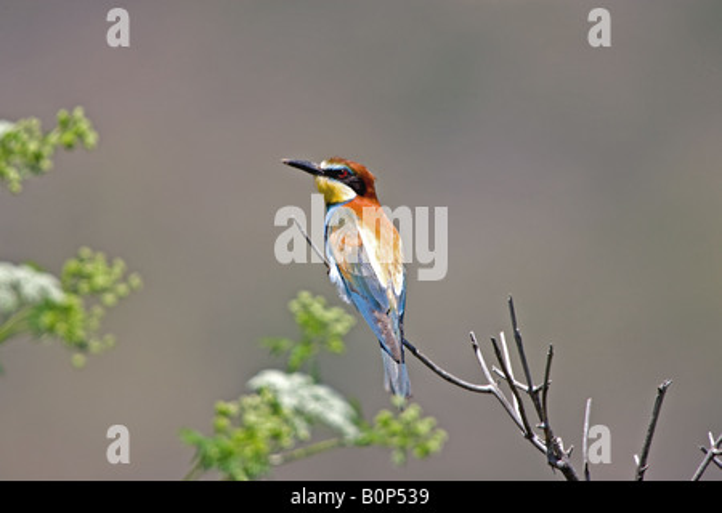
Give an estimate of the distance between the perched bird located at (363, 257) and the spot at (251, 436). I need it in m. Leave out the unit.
0.34
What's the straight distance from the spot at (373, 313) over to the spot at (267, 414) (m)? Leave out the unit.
0.25
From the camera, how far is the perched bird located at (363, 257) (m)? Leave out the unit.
1.33
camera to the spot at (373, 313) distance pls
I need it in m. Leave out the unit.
1.26
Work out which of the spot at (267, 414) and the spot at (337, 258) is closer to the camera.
spot at (267, 414)
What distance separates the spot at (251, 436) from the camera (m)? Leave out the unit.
1.02
